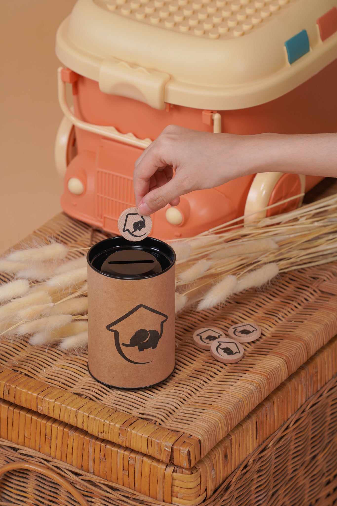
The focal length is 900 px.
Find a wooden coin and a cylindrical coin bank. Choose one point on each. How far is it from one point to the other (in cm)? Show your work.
Wooden coin: at (134, 225), depth ≈ 80.6 cm
Cylindrical coin bank: at (131, 312), depth ≈ 77.8 cm
Gap in the image plane ≈ 7.6 cm
Depth gap = 80.6 - 77.8 = 2.8 cm
Total distance = sqrt(gap in the image plane^2 + depth gap^2) = sqrt(7.6^2 + 2.8^2) = 8.1 cm
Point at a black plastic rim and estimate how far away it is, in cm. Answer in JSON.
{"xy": [136, 245], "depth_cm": 83.1}
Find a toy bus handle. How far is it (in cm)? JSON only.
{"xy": [91, 125], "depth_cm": 103.7}
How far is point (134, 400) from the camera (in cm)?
81.4
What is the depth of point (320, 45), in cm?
101.2
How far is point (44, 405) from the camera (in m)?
0.800
